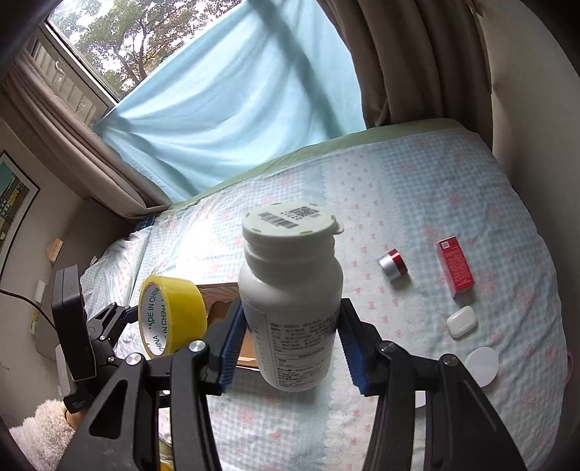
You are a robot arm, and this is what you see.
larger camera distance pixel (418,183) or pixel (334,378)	Pixel (418,183).
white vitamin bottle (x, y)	(290,301)
